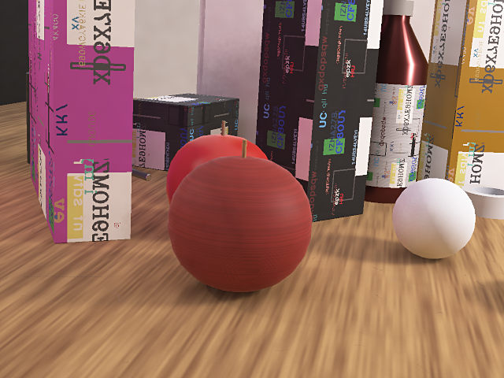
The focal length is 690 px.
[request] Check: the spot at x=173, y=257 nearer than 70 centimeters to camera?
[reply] yes
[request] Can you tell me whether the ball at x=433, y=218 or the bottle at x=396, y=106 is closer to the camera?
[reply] the ball
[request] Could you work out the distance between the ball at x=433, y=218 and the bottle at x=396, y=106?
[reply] 18.5 centimeters
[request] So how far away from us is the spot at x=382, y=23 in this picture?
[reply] 62.0 centimeters
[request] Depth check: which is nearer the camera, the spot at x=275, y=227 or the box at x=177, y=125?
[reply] the spot at x=275, y=227
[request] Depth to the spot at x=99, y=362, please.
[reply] 30.4 centimeters
